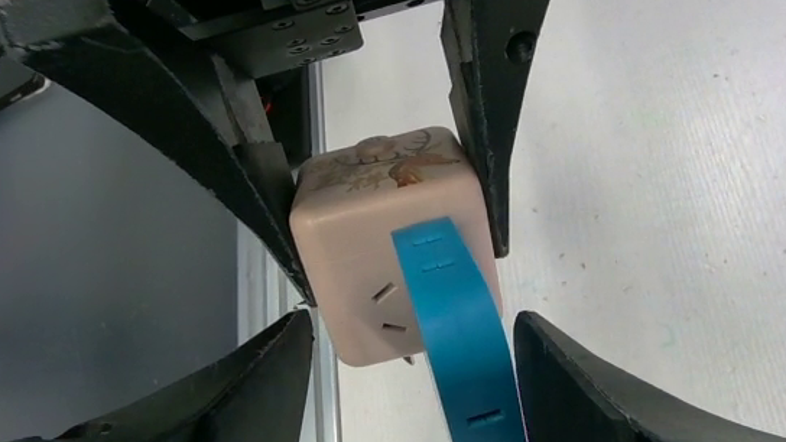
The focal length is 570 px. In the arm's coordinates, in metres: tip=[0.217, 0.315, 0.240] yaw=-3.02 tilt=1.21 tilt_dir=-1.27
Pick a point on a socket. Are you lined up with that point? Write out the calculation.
Socket: at (364, 249)
Spot straight below the gripper: (570, 383)
Error right in the picture: about -0.016 m
Error up in the picture: about 0.023 m
Picture right, in the arm's axes = (cos(yaw), sin(yaw)) = (cos(-3.02), sin(-3.02)) = (-0.993, -0.121)
Picture up, in the arm's axes = (-sin(yaw), cos(yaw)) = (0.121, -0.993)
Move = error right * picture right + error up * picture up = -0.016 * (-0.993, -0.121) + 0.023 * (0.121, -0.993) = (0.019, -0.021) m
Target = tip + move = (0.217, 0.315) + (0.019, -0.021) = (0.236, 0.294) m
Distance to move = sqrt(0.019^2 + (-0.021)^2) = 0.028 m
Lined up (within 0.02 m)? 0.028 >= 0.02, so no
